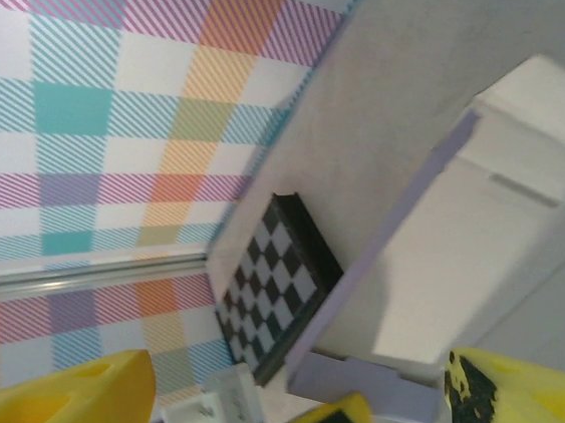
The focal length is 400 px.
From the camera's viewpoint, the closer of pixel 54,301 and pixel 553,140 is pixel 553,140.
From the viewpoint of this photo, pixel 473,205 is 23.1 centimeters away.
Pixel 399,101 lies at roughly 43.8 centimeters from the camera.
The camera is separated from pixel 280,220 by 58.6 centimeters.
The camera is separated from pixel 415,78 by 41.8 centimeters.
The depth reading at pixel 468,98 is 36.9 centimeters.
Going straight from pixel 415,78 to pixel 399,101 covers 3.0 centimeters.
